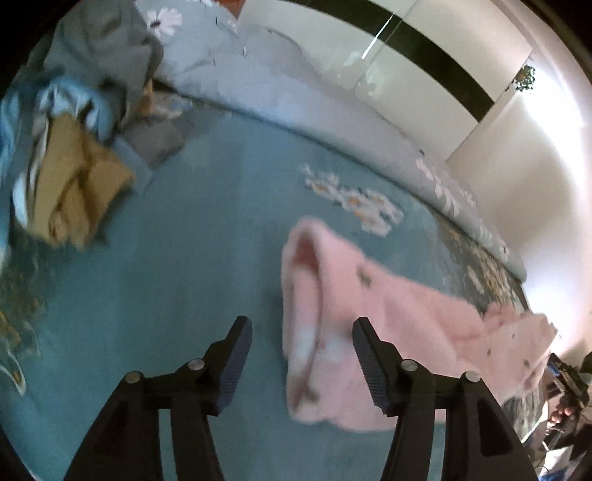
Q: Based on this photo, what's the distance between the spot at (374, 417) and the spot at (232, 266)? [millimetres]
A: Roughly 180 millimetres.
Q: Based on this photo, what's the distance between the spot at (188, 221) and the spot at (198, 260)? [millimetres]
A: Roughly 48 millimetres.
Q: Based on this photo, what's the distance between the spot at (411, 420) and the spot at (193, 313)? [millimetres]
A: Roughly 159 millimetres.
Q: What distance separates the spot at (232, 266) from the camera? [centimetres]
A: Roughly 20.0 centimetres.
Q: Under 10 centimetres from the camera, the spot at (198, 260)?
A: No.
